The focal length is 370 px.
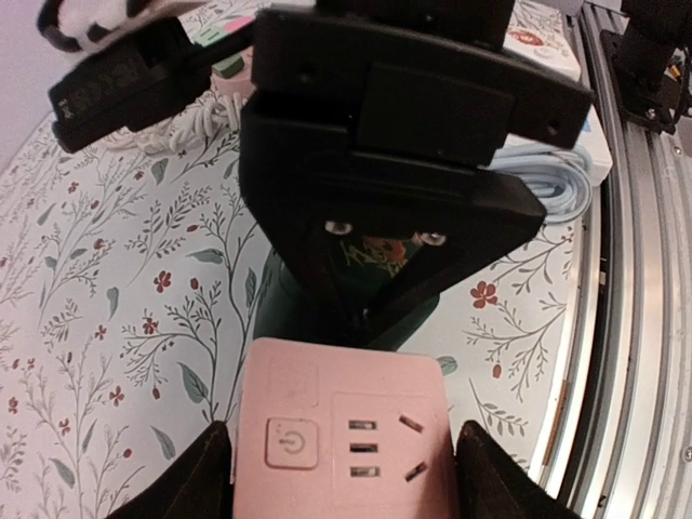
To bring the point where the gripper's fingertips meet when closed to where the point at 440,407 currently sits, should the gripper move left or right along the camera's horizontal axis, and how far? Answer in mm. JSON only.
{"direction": "right", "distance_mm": 27}

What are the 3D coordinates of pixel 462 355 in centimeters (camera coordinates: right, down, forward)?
(7.0, 6.0, 20.5)

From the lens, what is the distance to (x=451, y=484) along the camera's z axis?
81 millimetres

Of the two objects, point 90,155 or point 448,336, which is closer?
point 448,336

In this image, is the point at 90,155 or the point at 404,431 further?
the point at 90,155

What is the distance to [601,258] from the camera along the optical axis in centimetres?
22.3

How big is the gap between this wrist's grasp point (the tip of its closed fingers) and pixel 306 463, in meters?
0.02

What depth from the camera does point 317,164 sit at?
0.207 feet

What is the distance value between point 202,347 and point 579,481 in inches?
10.01

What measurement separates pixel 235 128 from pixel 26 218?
280mm

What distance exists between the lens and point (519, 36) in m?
0.21

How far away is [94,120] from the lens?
3.34 inches

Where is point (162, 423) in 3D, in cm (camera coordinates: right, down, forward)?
(-11.8, 11.1, 20.5)

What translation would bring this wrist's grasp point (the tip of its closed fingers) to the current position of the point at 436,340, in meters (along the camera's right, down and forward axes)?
(0.055, -0.001, 0.119)

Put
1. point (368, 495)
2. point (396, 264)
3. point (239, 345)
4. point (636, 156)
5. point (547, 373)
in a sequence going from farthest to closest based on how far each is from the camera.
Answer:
point (636, 156), point (239, 345), point (547, 373), point (396, 264), point (368, 495)

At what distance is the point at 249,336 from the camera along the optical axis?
22.7cm

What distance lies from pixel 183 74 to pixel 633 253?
0.966 feet

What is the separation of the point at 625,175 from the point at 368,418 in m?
0.30

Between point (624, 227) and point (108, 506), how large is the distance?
428 millimetres

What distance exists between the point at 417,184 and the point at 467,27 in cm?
3.9

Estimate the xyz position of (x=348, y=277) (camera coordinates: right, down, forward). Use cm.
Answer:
(0.2, 0.7, 11.4)

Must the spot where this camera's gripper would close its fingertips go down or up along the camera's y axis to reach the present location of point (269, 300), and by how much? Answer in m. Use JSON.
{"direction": "up", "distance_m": 0.036}

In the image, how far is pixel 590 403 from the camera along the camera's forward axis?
0.605 feet

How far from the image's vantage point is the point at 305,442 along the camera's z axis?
79 millimetres

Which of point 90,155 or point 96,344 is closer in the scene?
point 96,344

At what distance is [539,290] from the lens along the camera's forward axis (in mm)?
216

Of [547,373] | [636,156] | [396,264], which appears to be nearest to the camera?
[396,264]
